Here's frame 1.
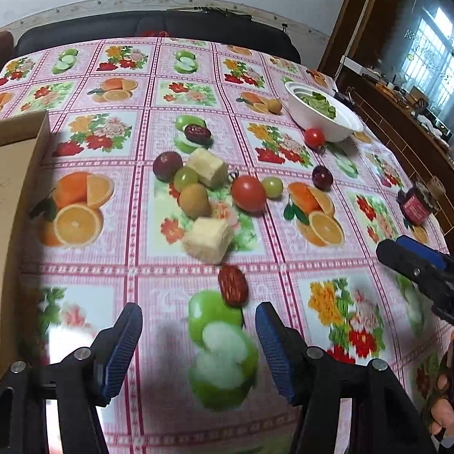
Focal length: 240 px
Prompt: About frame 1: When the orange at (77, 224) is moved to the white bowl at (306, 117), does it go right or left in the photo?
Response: right

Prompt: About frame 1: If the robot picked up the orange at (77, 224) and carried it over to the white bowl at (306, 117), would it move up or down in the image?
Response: up

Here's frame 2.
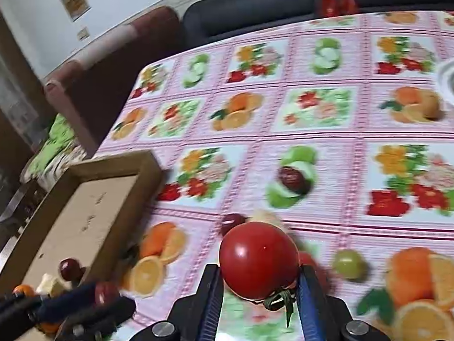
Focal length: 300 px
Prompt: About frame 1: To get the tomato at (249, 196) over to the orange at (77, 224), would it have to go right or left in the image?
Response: left

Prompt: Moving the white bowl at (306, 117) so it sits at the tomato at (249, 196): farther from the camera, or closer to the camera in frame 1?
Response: closer

